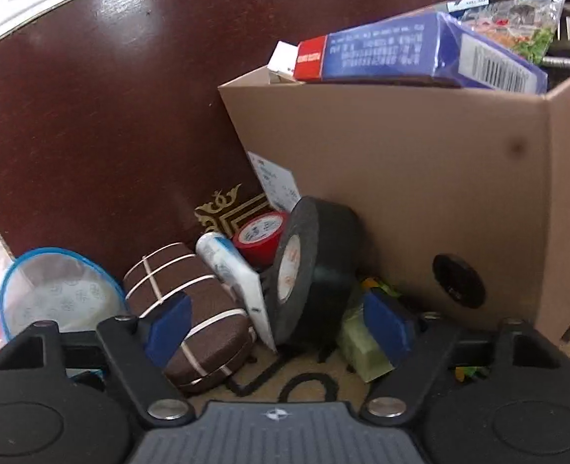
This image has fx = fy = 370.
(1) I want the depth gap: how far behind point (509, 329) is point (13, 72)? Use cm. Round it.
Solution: 13 cm.
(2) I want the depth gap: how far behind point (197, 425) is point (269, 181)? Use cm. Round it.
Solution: 23 cm.
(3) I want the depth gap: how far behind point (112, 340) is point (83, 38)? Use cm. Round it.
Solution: 14 cm.
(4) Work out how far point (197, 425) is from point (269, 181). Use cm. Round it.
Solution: 24 cm.
